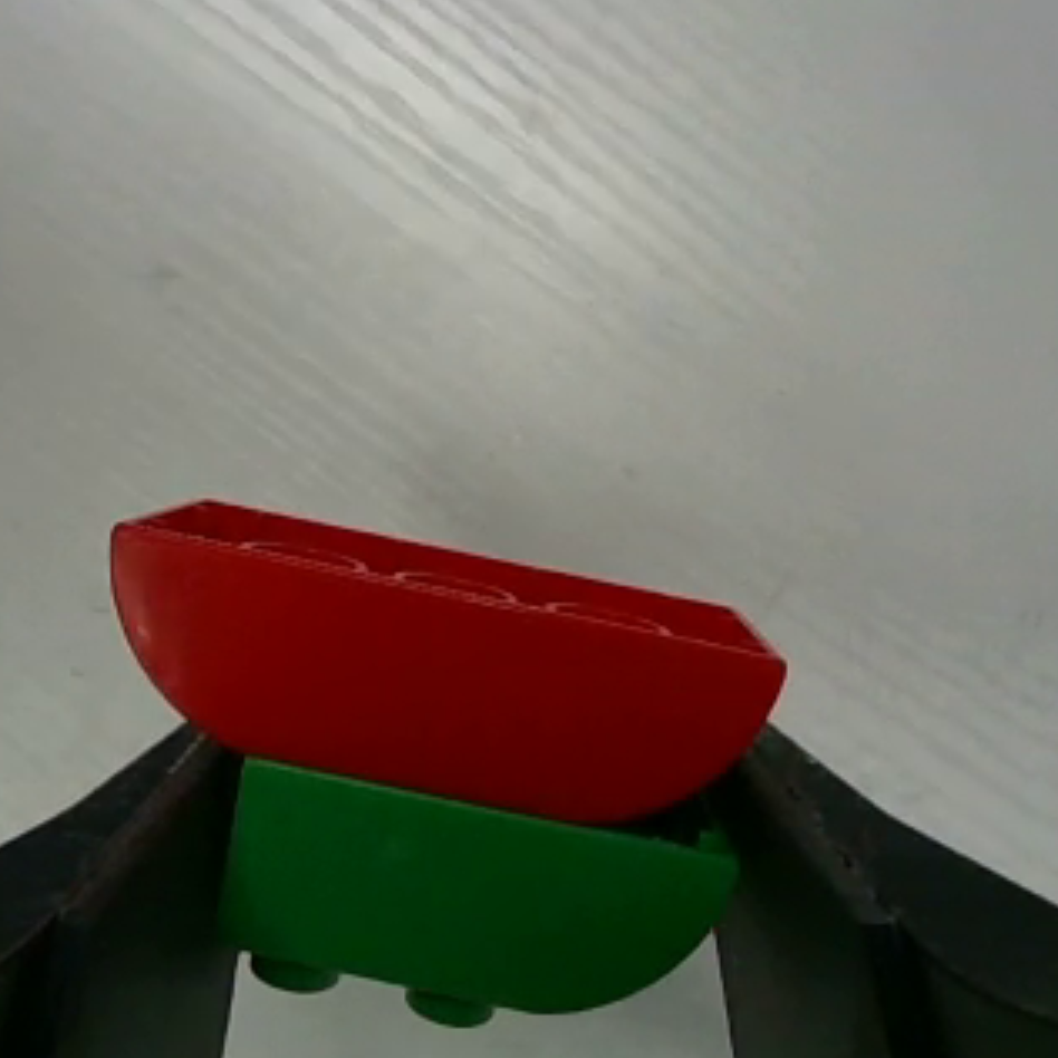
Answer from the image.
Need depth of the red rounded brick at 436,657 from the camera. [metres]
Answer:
0.118 m
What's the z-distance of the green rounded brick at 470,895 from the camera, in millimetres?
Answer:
121 mm
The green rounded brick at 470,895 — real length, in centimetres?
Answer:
4.4 cm
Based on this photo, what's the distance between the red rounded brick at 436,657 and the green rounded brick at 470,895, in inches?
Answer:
0.9 in
